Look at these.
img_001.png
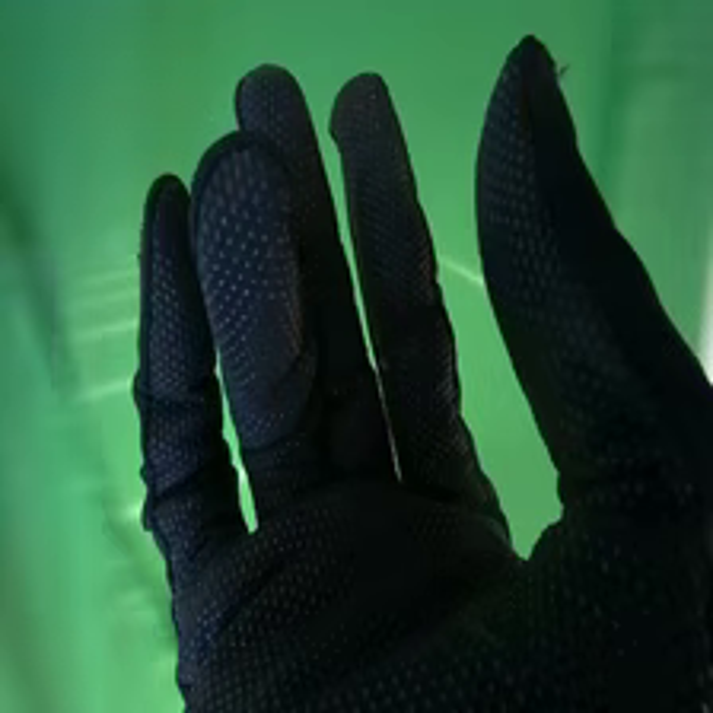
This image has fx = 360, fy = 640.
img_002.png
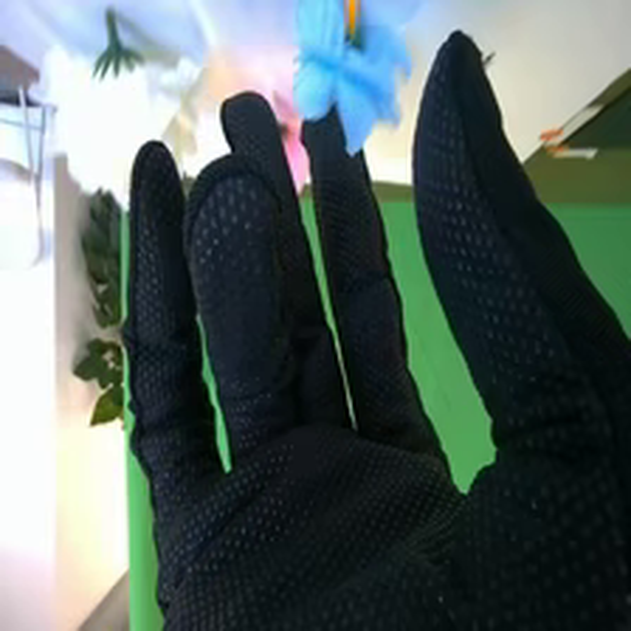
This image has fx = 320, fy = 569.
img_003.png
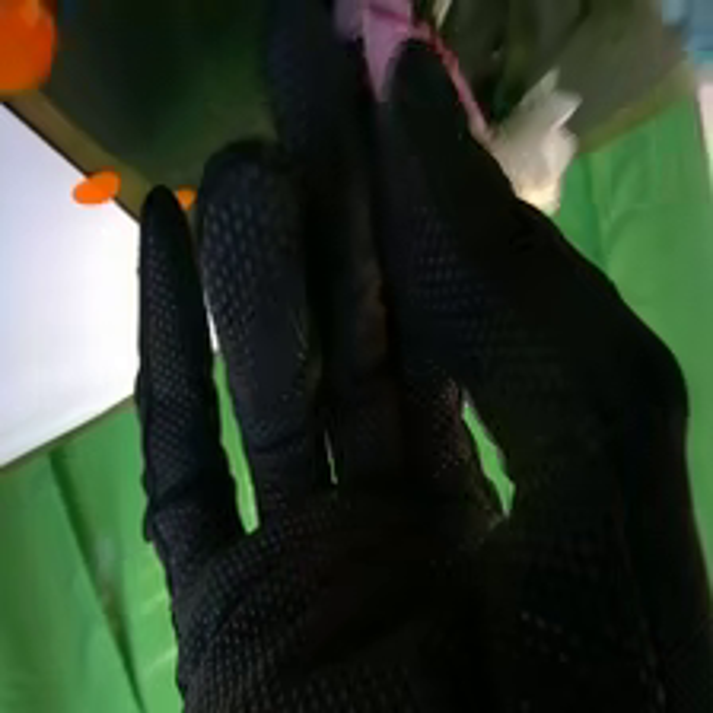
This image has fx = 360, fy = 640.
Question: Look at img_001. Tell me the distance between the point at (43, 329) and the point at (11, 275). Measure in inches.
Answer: The direct distance between the point at (43, 329) and the point at (11, 275) works out to 2.9 in.

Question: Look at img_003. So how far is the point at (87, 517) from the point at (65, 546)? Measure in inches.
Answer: Going straight from the point at (87, 517) to the point at (65, 546) covers 2.1 in.

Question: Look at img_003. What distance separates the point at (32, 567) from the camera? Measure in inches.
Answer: The depth of the point at (32, 567) is 31.0 in.

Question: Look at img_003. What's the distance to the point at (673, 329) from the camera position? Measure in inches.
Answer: The camera is separated from the point at (673, 329) by 35.4 in.

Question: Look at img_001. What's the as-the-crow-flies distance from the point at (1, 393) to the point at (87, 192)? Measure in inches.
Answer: The point at (1, 393) and the point at (87, 192) sit about 11.4 in from each other.

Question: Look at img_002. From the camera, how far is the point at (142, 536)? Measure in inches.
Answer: The distance between the camera and the point at (142, 536) comes out to 33.0 in.

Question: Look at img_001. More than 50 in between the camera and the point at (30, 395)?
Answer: no

